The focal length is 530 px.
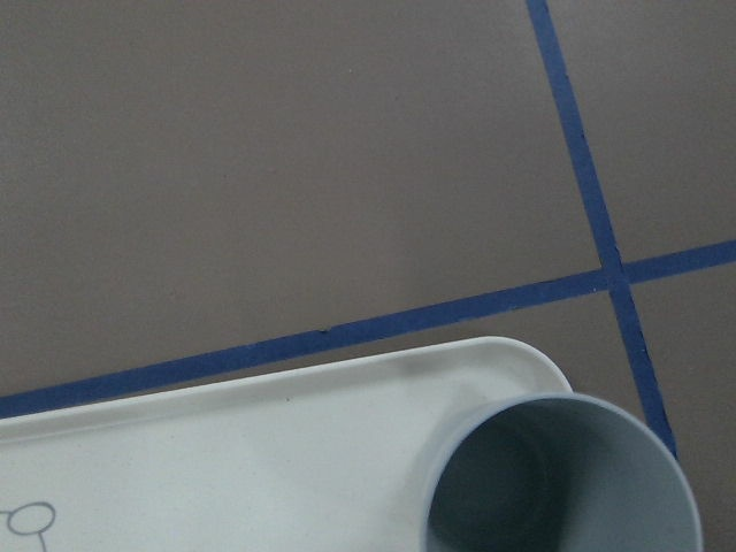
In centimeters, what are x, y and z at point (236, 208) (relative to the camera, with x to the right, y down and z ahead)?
(-6.0, -3.2, 24.2)

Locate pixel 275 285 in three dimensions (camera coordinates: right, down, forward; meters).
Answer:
(-0.041, 0.003, 0.237)

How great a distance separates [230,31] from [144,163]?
76 millimetres

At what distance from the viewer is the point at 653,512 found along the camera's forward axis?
0.525 feet

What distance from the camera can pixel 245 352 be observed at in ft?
0.760

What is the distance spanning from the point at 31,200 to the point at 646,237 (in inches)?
11.03

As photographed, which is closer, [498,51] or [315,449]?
[315,449]

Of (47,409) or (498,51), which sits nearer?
(47,409)

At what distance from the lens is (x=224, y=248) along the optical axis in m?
0.239

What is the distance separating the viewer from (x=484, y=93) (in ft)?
0.837

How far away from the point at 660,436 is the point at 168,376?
21.5 centimetres

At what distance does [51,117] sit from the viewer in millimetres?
247

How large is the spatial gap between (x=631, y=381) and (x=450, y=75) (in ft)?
0.536

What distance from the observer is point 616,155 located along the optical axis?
0.827ft

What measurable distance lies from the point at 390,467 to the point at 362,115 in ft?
0.521

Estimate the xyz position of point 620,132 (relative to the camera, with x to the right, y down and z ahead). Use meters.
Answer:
(0.120, -0.070, 0.254)

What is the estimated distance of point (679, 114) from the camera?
0.257 m

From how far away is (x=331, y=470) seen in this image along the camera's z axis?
0.223 metres

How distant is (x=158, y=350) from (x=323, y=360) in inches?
2.81

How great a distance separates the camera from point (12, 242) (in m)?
0.237
